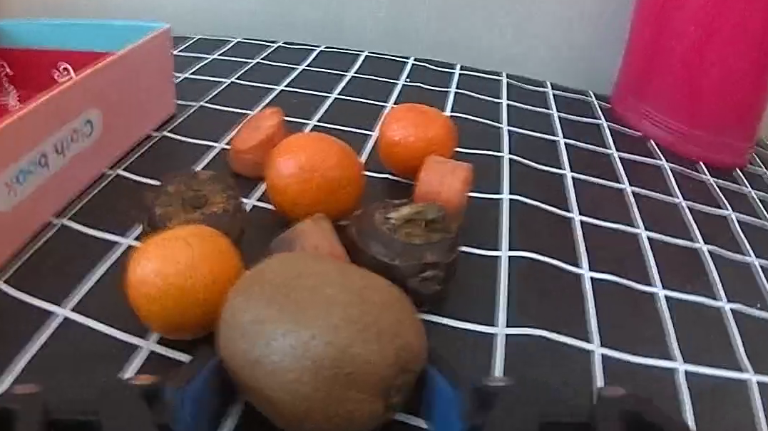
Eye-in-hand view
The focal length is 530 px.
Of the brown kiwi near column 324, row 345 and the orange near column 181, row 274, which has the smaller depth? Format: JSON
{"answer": "brown kiwi"}
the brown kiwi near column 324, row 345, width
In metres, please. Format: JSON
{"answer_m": 0.052}
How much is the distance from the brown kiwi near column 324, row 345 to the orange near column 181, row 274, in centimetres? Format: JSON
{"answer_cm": 5.7}
